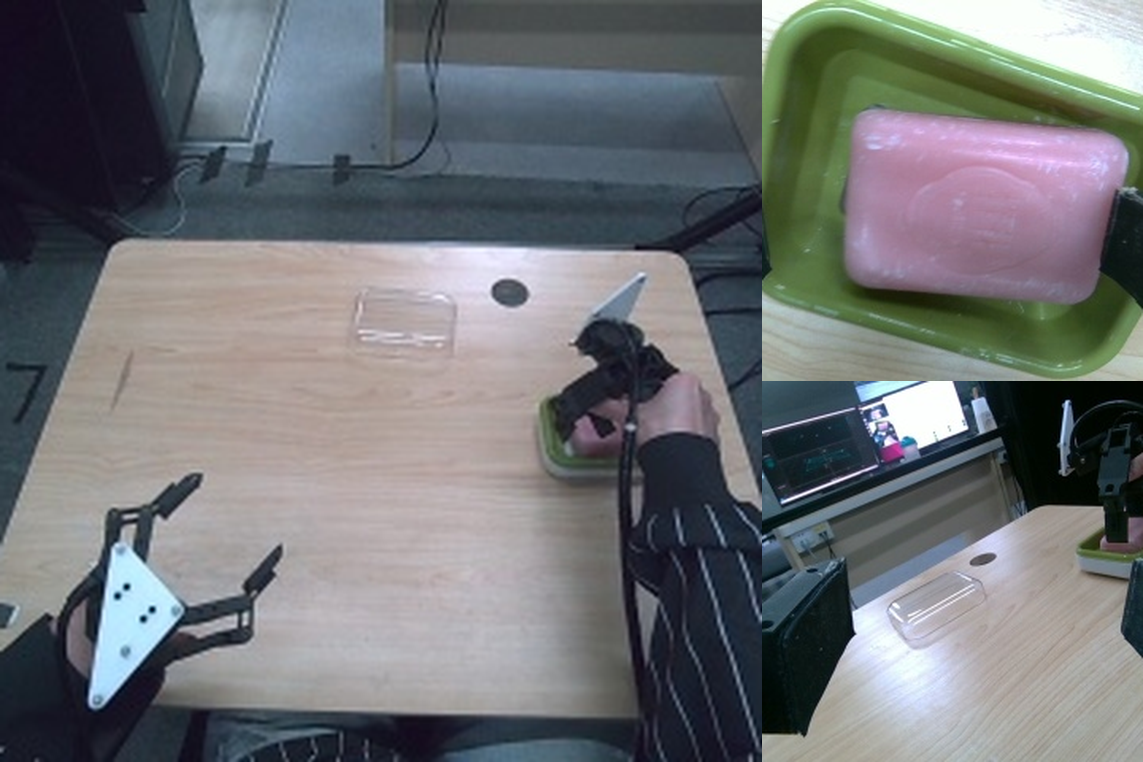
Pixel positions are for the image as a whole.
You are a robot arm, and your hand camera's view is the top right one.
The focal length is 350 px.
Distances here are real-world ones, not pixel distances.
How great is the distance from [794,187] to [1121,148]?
3.76 inches

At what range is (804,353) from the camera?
15.3 cm

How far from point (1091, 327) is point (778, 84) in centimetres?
12.3

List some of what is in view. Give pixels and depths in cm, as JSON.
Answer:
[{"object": "green soap dish", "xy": [810, 95], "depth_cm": 9.9}]

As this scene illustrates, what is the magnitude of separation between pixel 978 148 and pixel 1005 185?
11mm

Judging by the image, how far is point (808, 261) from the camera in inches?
4.61

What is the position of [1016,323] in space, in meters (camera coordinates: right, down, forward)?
(0.023, 0.048, 0.127)

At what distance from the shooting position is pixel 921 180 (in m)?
0.082

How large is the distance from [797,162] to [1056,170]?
0.077m

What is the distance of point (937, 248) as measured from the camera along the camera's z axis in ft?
0.295

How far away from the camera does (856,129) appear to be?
0.267 feet

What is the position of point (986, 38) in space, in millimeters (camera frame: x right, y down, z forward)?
(11, -52, 120)

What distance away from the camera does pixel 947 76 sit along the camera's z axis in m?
0.103

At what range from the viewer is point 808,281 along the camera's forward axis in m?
0.108

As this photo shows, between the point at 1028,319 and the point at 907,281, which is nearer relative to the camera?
the point at 907,281

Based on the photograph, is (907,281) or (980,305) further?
(980,305)

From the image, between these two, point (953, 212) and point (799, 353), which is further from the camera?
point (799, 353)

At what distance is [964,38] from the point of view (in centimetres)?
8.4
